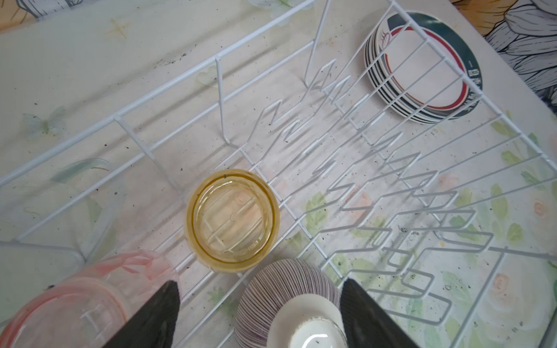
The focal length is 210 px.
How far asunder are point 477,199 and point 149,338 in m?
0.441

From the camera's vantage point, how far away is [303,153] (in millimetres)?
287

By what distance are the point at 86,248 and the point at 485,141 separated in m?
0.580

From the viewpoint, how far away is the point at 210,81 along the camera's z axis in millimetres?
285

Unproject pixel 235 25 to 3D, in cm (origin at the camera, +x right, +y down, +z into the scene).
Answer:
(-6.5, -21.1, 31.8)

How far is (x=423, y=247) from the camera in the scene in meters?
0.305

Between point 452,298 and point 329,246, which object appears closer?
point 329,246

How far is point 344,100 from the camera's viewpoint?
334 mm

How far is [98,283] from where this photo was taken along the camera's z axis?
0.116 meters

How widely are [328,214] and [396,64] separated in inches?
9.66

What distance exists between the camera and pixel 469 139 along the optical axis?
14.92 inches

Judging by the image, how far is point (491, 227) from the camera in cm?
34.3

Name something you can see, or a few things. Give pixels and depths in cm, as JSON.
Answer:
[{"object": "pink tumbler", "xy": [72, 315], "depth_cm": 10.7}, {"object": "upturned ribbed bowl", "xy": [289, 285], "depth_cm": 18.7}, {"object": "amber tumbler", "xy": [232, 221], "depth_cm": 24.7}]

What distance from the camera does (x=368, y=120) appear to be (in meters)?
0.336

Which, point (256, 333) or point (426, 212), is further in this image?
point (426, 212)

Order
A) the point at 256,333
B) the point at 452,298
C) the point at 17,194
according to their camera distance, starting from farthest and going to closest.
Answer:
the point at 452,298, the point at 17,194, the point at 256,333

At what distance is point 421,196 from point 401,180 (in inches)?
1.42

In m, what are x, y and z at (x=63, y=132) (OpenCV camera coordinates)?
(-0.243, -0.044, 0.223)
